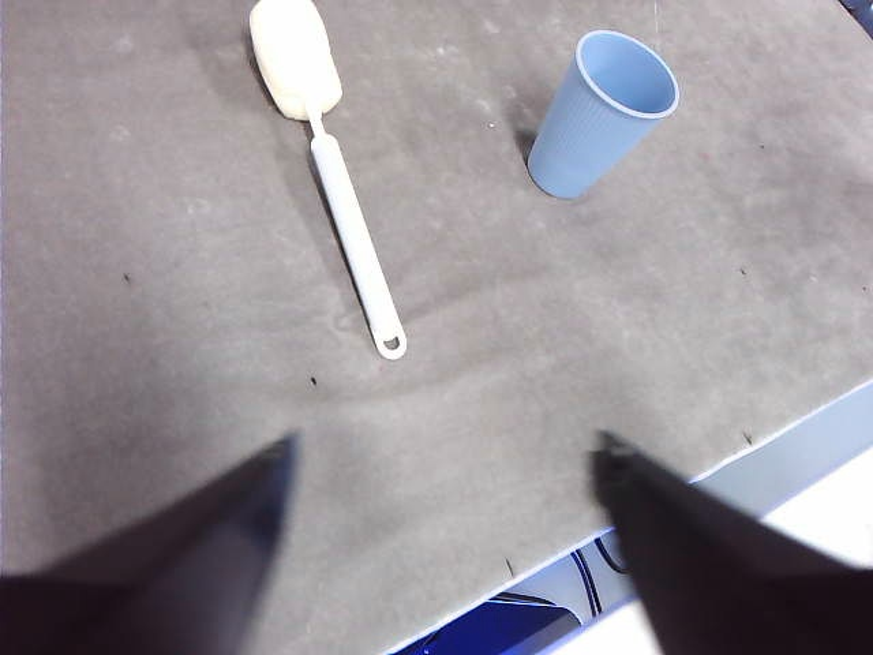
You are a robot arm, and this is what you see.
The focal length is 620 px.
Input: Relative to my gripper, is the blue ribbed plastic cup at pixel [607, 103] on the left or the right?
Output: right
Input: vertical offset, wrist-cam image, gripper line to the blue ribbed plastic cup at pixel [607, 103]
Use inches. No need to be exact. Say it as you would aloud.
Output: up: three inches
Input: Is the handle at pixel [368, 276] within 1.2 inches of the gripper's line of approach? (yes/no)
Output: no
